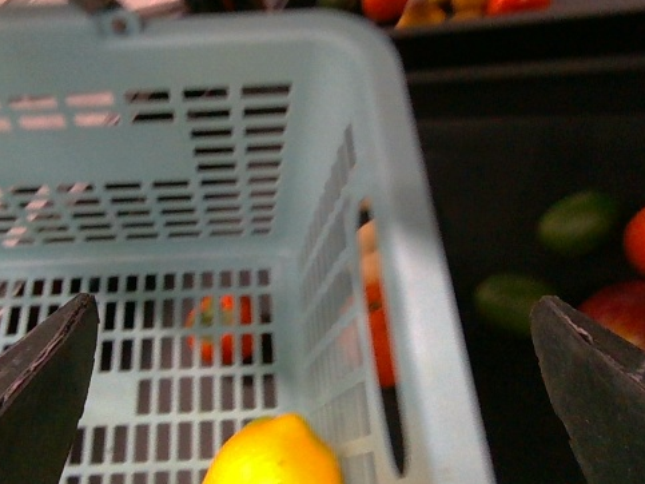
1. Question for the scene: gripper goes 0.08m ahead in its facing direction — is the pale blue basket at pixel [175, 137] still beyond it? Return a boolean.
True
2. Question for the scene: gripper goes 0.2m ahead in its facing direction — is the yellow lemon at pixel [270, 463] still beyond it? Return a boolean.
False
3. In the image seen by the wrist camera, must the arm shift upward or downward to aim at the yellow lemon at pixel [270, 463]?
Down.
4. To center the gripper on the pale blue basket at pixel [175, 137], go left or right?
Left.
